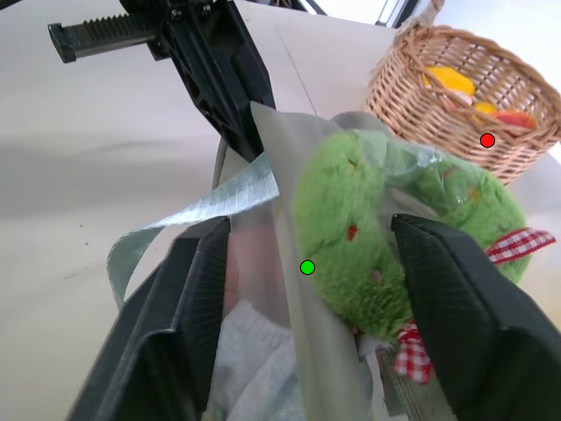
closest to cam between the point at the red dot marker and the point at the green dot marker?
point at the green dot marker
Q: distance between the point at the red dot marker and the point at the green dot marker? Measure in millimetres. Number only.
315
